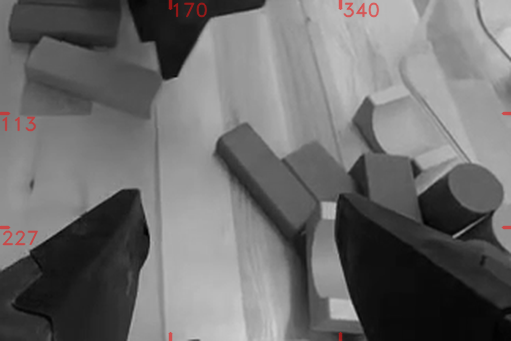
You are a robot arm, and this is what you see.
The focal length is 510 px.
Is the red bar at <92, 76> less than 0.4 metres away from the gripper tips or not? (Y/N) Y
